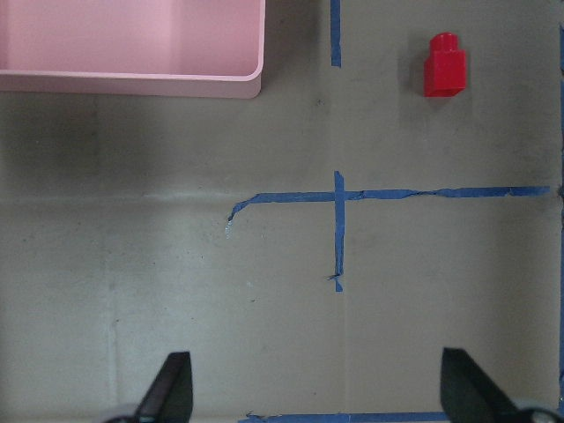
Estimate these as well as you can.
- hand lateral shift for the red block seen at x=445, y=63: 0.14 metres to the right
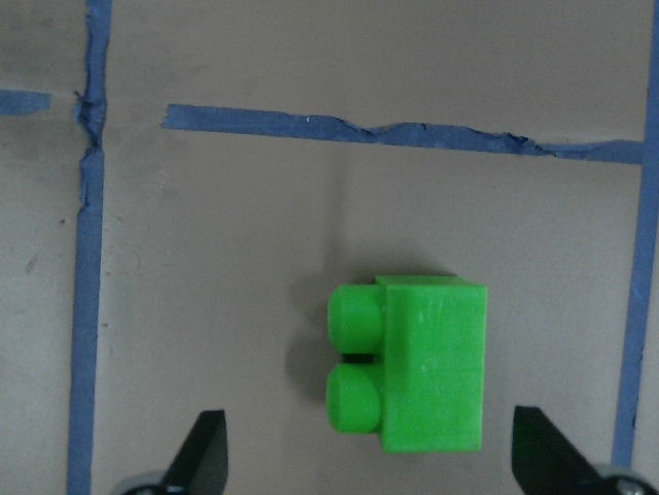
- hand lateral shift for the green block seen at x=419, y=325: 0.02 metres to the right
